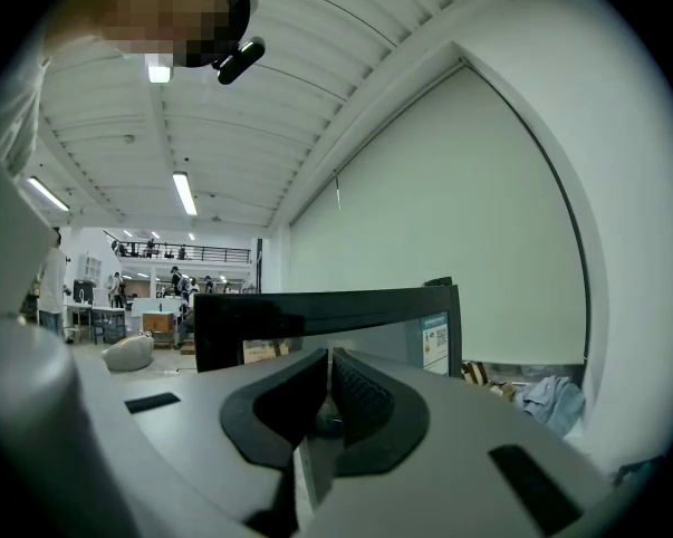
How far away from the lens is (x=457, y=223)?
33.56 inches

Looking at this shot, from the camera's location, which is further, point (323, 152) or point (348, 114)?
point (323, 152)

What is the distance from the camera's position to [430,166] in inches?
38.04

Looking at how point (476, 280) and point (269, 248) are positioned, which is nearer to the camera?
point (476, 280)

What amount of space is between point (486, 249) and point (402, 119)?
1.25m

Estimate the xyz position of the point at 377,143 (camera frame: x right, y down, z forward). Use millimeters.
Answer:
(398, -1195, 1364)

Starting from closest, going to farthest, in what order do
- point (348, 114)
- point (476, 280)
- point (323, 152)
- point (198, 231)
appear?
point (476, 280) → point (348, 114) → point (323, 152) → point (198, 231)

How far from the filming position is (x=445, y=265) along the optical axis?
3.008 feet

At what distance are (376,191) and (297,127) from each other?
4.064ft

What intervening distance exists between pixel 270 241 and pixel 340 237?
8.584ft

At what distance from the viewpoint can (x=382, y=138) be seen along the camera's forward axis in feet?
4.31

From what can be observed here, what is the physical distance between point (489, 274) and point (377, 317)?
914 millimetres

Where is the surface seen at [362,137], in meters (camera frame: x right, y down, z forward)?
(0.269, -1.344, 1.461)

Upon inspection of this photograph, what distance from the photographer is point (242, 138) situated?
1.56m

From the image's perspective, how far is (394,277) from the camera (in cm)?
123.8

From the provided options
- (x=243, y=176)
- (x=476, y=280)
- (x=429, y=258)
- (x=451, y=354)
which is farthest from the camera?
(x=243, y=176)

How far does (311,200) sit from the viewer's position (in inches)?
99.06

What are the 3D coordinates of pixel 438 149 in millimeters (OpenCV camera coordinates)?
(693, -812, 901)

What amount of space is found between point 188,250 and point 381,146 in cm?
720.3

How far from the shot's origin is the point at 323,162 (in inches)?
71.24

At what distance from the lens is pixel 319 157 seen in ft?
6.00

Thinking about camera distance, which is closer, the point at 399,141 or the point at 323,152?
the point at 399,141

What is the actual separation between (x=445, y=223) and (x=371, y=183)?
0.83 m
